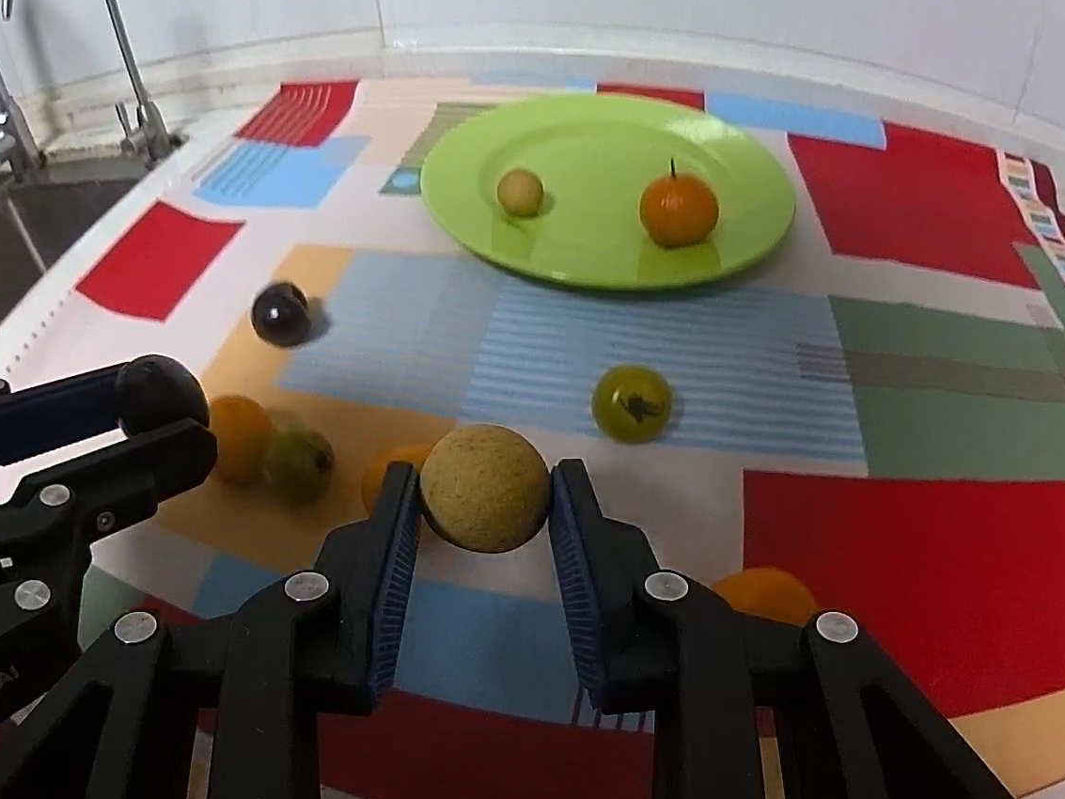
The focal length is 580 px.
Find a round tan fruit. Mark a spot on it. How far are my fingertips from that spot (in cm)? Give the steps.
Where the fingertips would meet: at (489, 481), depth ≈ 12.9 cm
Round tan fruit: at (483, 489), depth ≈ 10.4 cm
Forward = object depth - fingertip depth = 10.4 - 12.9 = -2.5 cm
Right of the fingertips ≈ -0.1 cm
Down from the fingertips ≈ -0.6 cm
Straight-line distance = √(forward² + right² + down²) = √((-2.5)² + (-0.1)² + (-0.6)²) = 2.6 cm
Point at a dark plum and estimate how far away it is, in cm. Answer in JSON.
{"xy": [159, 395], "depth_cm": 12.4}
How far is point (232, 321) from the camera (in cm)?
27.9
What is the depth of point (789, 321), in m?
0.248
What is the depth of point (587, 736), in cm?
13.5
